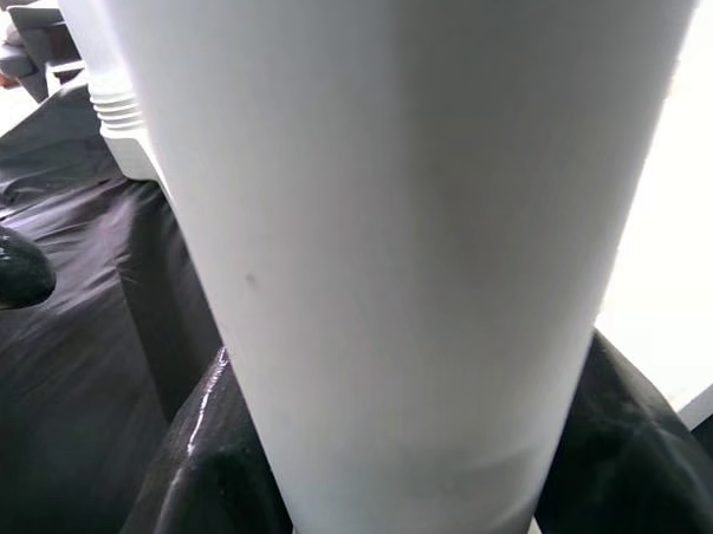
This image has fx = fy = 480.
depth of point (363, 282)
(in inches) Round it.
2 in

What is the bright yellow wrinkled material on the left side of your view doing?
The wrinkled material on the left is dark, not bright yellow, and it is just spread out in folds.

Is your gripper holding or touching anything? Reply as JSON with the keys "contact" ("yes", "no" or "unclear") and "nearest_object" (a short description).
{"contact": "unclear", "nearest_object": "large smooth white or grey tapered object"}

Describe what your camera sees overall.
A smooth, pale white or grey object that narrows toward the bottom fills most of the view. Dark, shiny shapes sit on either side of its lower end, and wrinkled dark material covers much of the left side. Part of another white object with ridges shows at the upper left, and the right side is very bright.

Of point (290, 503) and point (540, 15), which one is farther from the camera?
point (290, 503)

